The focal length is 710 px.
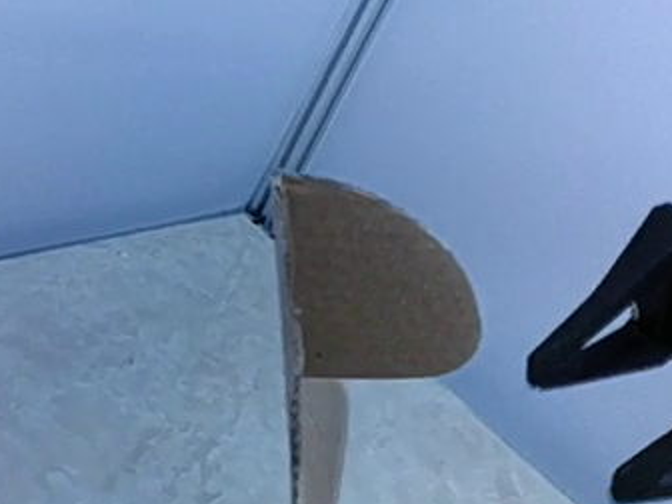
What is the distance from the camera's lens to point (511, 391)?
73.1 centimetres

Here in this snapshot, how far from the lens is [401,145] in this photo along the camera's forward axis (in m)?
0.76

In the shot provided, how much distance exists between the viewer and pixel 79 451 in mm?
418

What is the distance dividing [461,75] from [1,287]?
1.596 ft

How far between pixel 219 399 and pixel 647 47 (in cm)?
49.4

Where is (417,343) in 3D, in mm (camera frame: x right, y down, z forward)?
(17, 19, 144)

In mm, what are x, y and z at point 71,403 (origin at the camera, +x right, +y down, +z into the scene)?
(-179, 101, 448)

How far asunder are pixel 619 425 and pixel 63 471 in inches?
21.17

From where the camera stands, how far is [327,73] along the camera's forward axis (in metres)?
0.77

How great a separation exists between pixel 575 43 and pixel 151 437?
519mm

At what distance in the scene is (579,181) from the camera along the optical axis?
2.168ft

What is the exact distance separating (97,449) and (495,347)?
44.9cm

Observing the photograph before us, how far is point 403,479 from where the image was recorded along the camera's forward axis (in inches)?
21.46

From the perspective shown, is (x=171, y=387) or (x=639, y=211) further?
(x=639, y=211)

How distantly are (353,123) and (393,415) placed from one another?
0.34m

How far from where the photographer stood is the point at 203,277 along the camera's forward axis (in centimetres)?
65.0

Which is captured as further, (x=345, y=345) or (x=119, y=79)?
(x=119, y=79)

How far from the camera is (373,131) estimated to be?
2.545 feet

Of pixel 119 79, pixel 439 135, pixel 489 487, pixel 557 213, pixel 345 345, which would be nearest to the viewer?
pixel 345 345

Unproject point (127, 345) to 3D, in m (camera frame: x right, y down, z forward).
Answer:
(-0.160, 0.070, 0.522)

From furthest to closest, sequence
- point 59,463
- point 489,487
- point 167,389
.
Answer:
1. point 489,487
2. point 167,389
3. point 59,463

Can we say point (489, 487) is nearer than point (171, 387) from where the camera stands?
No

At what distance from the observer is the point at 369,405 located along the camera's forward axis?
607 millimetres
